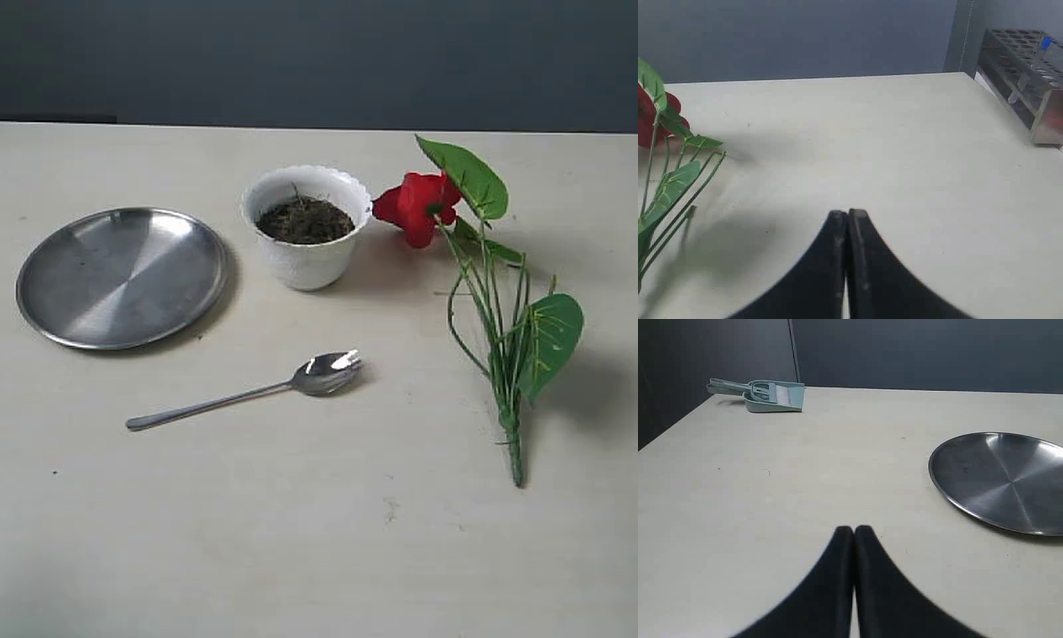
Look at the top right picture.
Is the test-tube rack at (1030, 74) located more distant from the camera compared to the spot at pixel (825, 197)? yes
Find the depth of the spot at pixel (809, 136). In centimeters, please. around 49.7 cm
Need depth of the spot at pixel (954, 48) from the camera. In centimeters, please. around 98.9 cm
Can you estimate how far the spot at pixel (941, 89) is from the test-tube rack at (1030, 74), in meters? around 0.178 m
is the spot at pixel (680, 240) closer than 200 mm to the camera no
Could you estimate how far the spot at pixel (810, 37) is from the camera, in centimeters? around 87.1 cm
